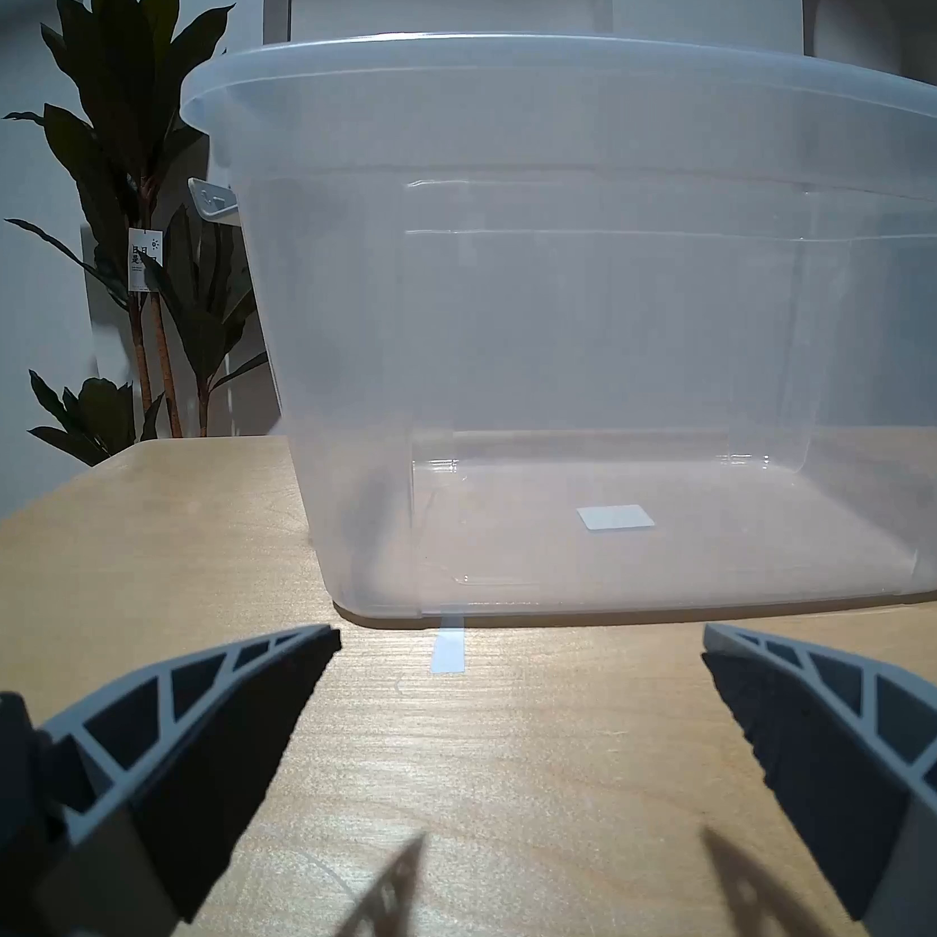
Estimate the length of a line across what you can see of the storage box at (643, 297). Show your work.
True size ≈ 22.4 cm
Edge pixels: (638, 41), (651, 608)
Apparent size = √((651 - 638)² + (608 - 41)²) = 567 px
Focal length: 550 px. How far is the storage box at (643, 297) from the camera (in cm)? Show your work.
Depth = focal length × true size / apparent size = 550 × 22.4 / 567 = 21.7 cm
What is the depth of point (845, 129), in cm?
16.9
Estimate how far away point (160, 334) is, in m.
1.076
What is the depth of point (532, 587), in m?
0.250
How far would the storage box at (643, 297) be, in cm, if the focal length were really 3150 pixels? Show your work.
Depth = focal length × true size / apparent size = 3150 × 22.4 / 567 = 124.4 cm
